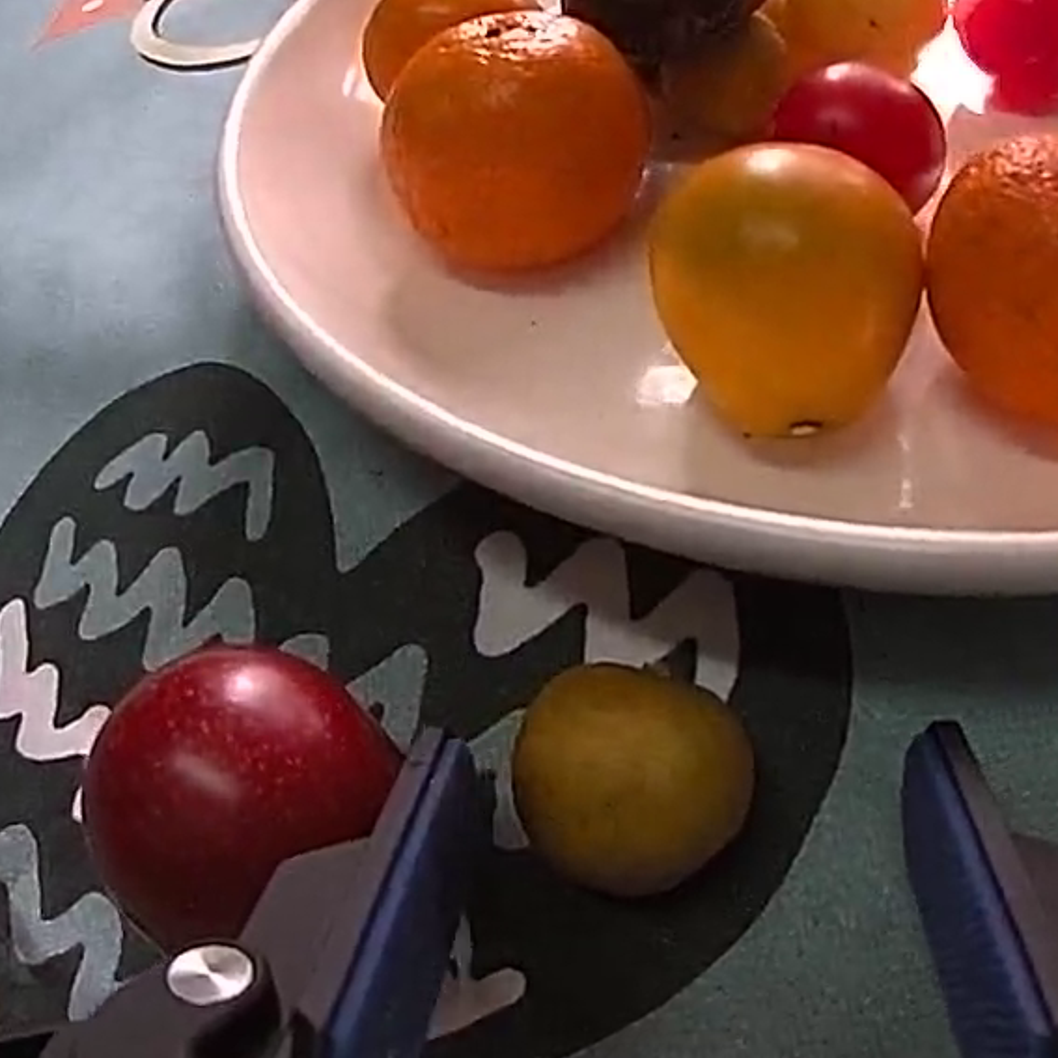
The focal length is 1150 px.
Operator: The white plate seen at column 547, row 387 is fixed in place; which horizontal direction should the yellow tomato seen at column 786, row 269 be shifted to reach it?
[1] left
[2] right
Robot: 1
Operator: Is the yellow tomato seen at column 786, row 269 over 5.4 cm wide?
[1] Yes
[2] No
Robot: 2
